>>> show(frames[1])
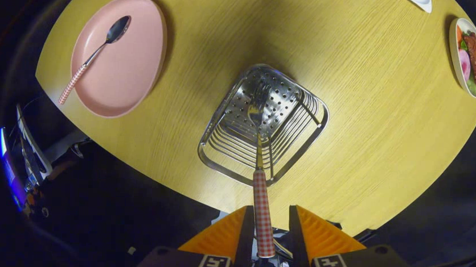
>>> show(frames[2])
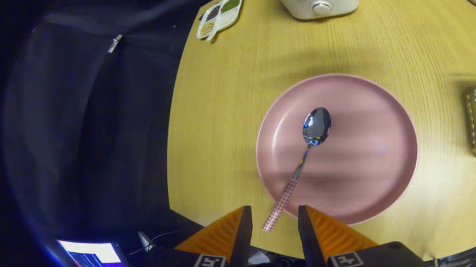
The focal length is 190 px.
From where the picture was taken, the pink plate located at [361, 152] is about 186 millimeters away.
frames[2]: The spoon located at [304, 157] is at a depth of 232 millimeters.
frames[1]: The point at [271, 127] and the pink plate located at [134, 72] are 218 millimeters apart.
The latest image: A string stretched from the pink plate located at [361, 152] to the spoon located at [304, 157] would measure 76 millimeters.
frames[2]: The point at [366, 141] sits 183 millimeters from the camera.
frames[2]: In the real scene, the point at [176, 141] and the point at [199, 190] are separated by 165 millimeters, point to point.
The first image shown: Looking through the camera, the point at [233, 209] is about 316 millimeters away.
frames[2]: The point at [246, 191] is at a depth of 300 millimeters.
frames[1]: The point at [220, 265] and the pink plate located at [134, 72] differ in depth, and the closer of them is the point at [220, 265].
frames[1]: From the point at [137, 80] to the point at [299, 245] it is 280 millimeters.
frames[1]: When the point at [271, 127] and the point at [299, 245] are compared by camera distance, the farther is the point at [271, 127].
